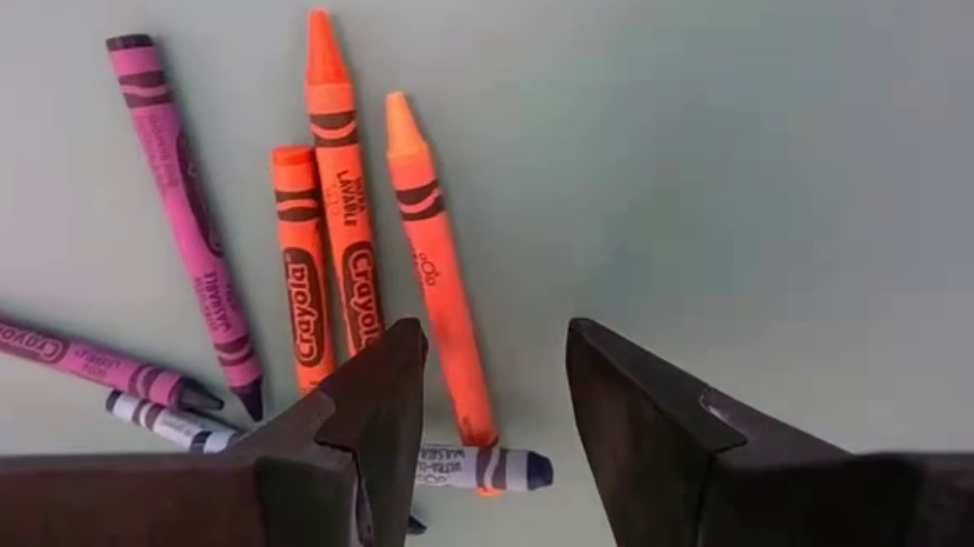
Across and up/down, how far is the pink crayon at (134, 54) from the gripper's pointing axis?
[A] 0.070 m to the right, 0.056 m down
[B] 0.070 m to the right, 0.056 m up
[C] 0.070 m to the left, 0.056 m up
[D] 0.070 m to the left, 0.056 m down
[C] 0.070 m to the left, 0.056 m up
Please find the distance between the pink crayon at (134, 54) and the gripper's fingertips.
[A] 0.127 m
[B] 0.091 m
[B] 0.091 m
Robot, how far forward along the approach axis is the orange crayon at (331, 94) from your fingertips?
0.007 m
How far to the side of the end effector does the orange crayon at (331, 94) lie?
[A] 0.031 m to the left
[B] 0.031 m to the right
[A] 0.031 m to the left
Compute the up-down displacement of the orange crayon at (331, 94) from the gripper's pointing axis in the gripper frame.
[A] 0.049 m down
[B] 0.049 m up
[B] 0.049 m up
